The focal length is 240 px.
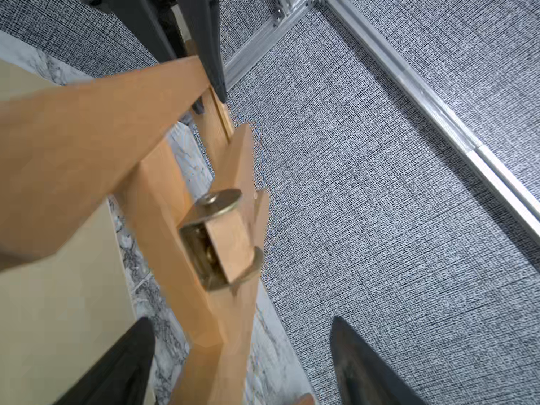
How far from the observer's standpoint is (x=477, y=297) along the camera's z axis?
467mm

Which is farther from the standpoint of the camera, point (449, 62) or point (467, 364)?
point (449, 62)

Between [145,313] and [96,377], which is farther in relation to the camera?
[145,313]

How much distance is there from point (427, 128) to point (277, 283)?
1.457 ft

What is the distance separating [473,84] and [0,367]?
0.76 metres

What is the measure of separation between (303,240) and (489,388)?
1.220 feet

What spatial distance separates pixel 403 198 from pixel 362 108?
0.678 ft

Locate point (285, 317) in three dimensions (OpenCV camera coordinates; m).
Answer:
(0.032, 0.247, 0.573)

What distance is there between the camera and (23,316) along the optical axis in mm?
187

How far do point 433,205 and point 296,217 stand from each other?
0.885 feet

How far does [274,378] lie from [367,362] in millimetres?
421

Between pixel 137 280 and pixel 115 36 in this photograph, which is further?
pixel 115 36

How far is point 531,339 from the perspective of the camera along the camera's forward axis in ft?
1.43

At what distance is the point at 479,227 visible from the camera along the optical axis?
1.578 feet

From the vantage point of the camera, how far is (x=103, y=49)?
1.395ft

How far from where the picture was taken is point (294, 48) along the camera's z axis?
64.5cm

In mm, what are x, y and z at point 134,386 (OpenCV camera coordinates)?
(-45, 57, 78)

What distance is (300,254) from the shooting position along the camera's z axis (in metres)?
0.58

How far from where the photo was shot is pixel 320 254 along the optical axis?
0.57m

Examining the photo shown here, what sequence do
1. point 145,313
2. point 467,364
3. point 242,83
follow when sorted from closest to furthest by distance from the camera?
1. point 145,313
2. point 467,364
3. point 242,83

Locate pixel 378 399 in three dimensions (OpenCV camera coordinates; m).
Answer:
(0.029, 0.051, 0.072)

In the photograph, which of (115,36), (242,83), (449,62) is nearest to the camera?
(115,36)

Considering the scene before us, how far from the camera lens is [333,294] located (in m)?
0.55
